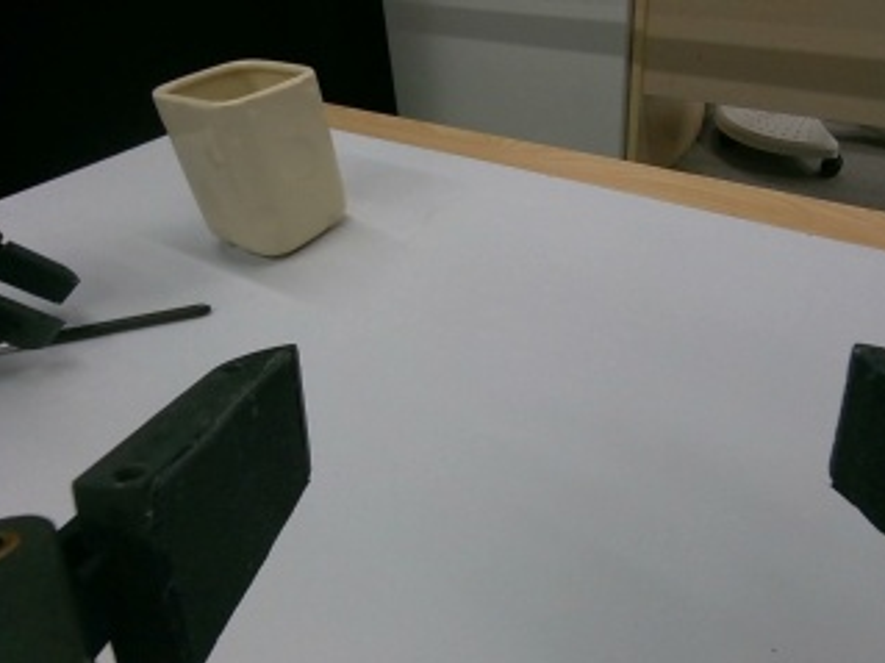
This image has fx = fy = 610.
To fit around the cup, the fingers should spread 9 centimetres.
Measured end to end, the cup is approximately 13 centimetres.
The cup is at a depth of 34 centimetres.
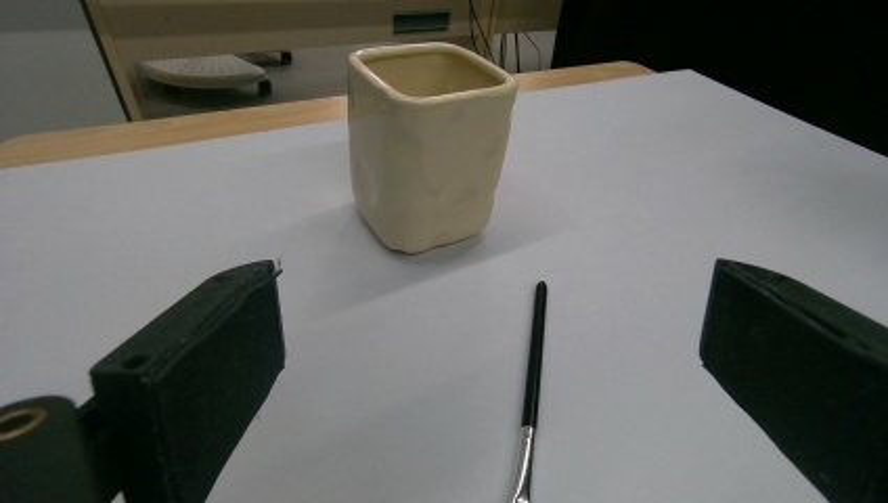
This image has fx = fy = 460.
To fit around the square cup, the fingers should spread 10 centimetres.
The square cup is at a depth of 24 centimetres.
